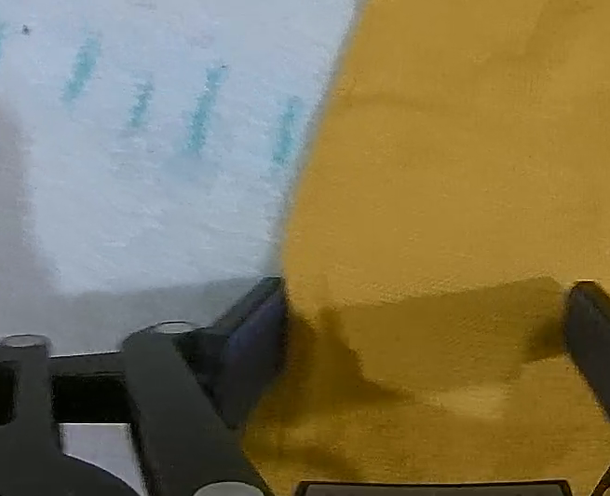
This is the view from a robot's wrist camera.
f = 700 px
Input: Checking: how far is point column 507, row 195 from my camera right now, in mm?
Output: 156 mm.
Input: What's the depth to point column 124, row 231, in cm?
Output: 14.2 cm.
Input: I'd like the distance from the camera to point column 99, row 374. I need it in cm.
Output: 9.7 cm.
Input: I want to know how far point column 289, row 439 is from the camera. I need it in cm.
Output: 13.8 cm.
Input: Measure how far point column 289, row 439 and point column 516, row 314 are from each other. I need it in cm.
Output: 5.6 cm.
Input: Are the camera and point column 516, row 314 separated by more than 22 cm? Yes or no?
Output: No.
